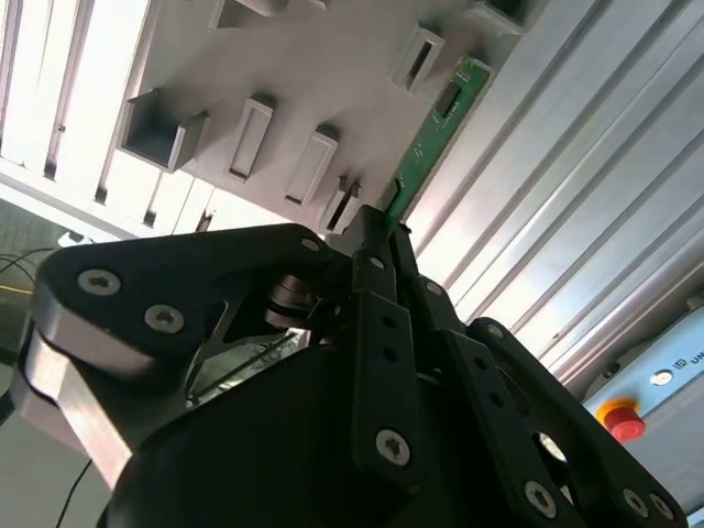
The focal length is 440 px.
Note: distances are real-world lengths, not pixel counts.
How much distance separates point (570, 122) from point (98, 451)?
12.68 inches

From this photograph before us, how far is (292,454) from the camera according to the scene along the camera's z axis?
0.066 meters

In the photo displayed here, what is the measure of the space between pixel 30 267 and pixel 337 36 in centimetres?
146.9

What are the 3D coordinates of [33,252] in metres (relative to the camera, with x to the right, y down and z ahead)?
(-0.966, -0.025, 1.314)

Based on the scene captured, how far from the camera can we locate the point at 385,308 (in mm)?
100

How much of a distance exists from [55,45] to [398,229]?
11.01 inches

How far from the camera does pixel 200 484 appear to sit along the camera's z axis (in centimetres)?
5.6

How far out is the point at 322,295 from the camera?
119mm

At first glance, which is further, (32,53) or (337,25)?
(32,53)

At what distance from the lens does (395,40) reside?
270mm

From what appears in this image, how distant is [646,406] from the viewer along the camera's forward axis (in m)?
0.374

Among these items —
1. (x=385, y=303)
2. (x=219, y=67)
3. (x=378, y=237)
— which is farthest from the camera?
(x=219, y=67)

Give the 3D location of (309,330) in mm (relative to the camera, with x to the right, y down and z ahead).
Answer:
(-11, 18, 116)

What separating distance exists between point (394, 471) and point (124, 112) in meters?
0.272

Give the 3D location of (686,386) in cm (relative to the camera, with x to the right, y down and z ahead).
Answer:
(28.5, 10.7, 36.5)

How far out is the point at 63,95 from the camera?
0.302 meters

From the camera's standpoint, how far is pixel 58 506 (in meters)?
1.331

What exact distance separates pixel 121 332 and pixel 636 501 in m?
0.099

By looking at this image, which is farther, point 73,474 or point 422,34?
point 73,474

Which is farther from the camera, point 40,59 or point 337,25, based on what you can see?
point 40,59

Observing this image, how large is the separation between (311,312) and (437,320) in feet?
0.110

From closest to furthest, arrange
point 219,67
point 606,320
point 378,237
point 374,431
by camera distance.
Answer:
point 374,431
point 378,237
point 219,67
point 606,320

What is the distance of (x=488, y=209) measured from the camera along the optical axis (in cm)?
33.1
